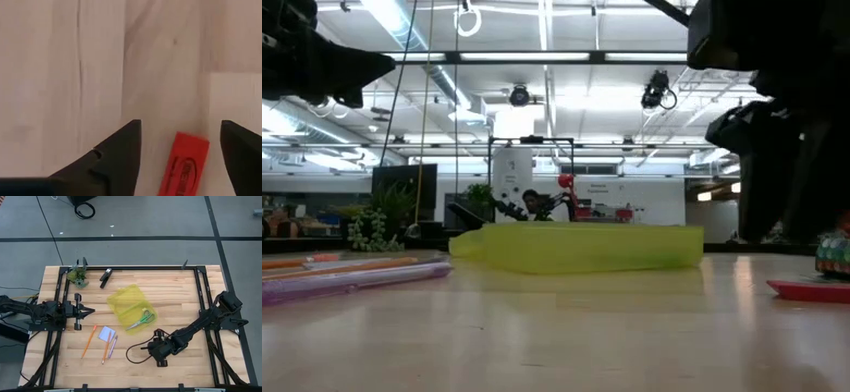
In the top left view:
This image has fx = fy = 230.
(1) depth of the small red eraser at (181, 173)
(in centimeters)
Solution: I'd estimate 12.7 cm.
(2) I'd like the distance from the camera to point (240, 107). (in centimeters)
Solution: Approximately 12.8 cm.
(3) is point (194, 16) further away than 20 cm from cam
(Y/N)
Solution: N
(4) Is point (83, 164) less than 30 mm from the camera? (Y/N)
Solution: N
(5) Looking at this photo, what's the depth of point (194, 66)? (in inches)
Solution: It's about 5.3 in away.
